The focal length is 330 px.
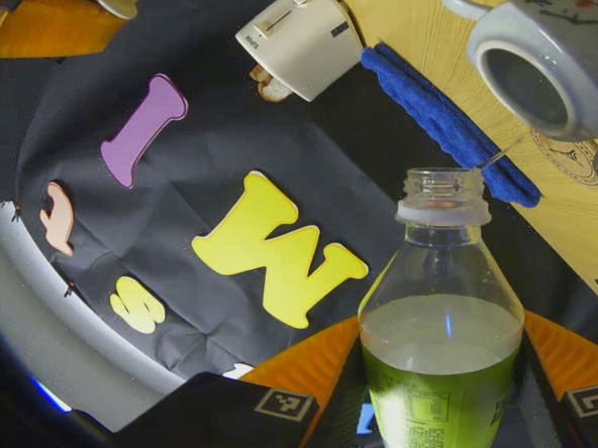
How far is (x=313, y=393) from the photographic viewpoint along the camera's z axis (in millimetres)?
94

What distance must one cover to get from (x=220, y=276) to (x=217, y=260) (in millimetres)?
47

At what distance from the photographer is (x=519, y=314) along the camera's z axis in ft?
0.31

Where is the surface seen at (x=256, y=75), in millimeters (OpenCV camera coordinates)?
(-93, -269, 493)

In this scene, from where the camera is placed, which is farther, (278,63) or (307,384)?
(278,63)

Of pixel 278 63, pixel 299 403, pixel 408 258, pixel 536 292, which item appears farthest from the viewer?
pixel 536 292

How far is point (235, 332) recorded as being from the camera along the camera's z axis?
31.61 inches

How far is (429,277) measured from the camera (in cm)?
9.9

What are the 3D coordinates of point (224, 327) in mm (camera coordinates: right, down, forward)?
(-220, 303, 811)

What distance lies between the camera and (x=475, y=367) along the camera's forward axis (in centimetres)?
8.6

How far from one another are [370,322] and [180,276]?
2.578 feet

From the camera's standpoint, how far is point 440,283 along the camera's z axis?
9.7 centimetres

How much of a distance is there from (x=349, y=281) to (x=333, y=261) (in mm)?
56

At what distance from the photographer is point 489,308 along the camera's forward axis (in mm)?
91

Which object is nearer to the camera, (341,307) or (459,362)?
(459,362)

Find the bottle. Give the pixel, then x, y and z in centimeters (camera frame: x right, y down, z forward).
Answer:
(441, 338), at (4.2, 4.4, 9.2)

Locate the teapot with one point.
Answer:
[568, 56]

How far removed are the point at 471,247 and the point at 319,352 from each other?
2.93 inches

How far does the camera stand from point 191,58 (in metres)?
0.58
